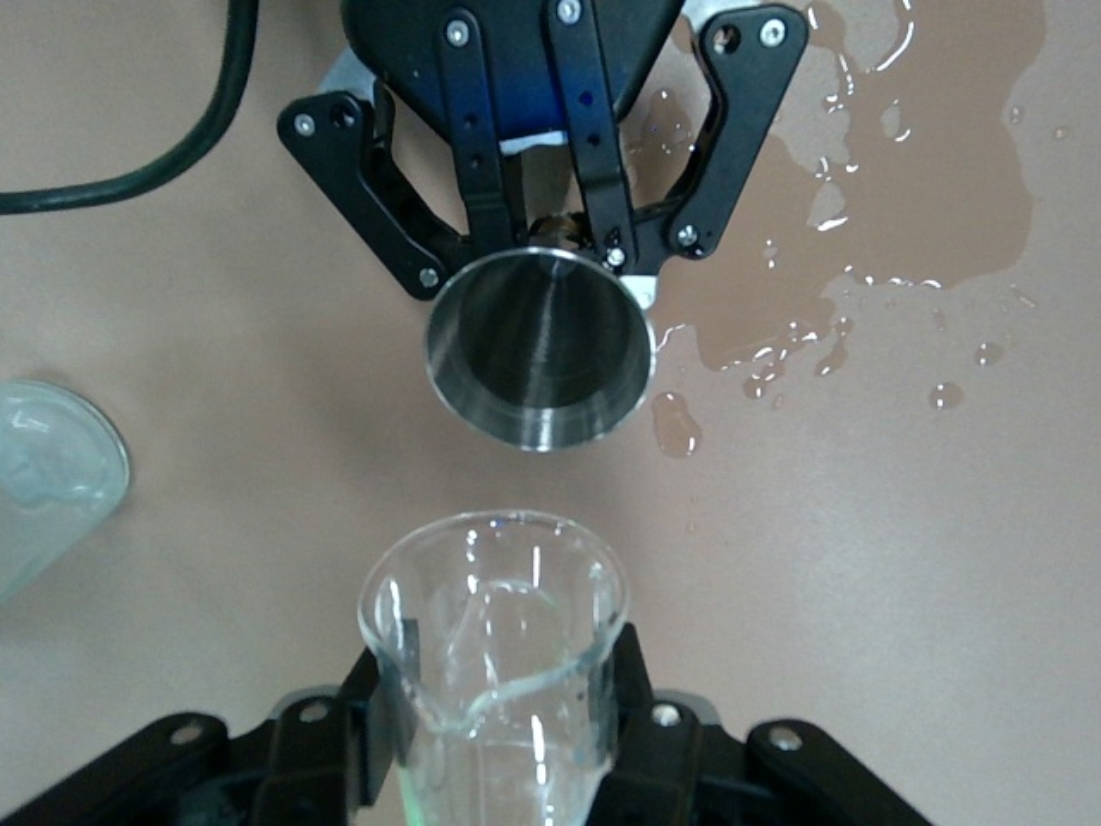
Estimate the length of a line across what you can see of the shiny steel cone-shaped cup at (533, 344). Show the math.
Real span ≈ 4.7 cm
Edges: (437, 296), (640, 397)
Span in the image = √((640 − 437)² + (397 − 296)²) = 227 px
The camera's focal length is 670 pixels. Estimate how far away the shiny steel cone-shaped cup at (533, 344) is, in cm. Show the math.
Distance = focal length × real span ÷ span in the image = 670 × 4.7 ÷ 227 = 13.9 cm
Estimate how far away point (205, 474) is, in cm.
29.8
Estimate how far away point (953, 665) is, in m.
0.33
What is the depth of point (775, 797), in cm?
10.0
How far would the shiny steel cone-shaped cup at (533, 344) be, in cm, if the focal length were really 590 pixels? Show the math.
Distance = focal length × real span ÷ span in the image = 590 × 4.7 ÷ 227 = 12.2 cm
